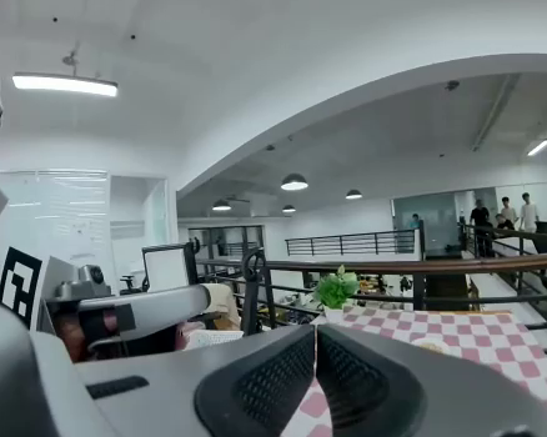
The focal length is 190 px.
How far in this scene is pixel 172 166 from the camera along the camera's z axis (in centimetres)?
317.1

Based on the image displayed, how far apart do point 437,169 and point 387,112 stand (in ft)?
9.772

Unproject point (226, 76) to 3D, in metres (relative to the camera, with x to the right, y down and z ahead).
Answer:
(-0.700, -1.896, 2.286)

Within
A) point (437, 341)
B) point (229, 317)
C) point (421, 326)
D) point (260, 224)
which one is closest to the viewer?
point (437, 341)

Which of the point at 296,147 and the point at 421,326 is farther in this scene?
the point at 296,147

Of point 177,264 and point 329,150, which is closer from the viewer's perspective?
point 177,264

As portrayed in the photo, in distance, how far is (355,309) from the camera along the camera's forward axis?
36.19 inches

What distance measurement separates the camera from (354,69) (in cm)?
103.5

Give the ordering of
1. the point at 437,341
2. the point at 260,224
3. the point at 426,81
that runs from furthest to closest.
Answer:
the point at 260,224, the point at 426,81, the point at 437,341

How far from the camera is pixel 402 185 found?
16.707 ft

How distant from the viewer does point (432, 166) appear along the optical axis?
4419mm

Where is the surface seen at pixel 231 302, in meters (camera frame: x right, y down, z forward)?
(-0.391, 0.736, 1.599)

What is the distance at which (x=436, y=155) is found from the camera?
4.310 metres

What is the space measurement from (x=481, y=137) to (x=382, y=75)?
5.119 metres

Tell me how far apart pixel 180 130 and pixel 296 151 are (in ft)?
9.756

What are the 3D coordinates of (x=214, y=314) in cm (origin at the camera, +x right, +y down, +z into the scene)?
(-47.7, 71.5, 135.0)

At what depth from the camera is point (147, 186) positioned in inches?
122.71

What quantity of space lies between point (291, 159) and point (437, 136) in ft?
13.626

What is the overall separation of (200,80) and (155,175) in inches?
64.75

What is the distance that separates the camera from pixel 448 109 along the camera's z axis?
8.260 feet

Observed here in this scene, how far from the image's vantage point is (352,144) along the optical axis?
4.552 metres

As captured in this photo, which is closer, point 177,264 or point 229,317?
point 177,264

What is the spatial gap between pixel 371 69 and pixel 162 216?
3435 mm
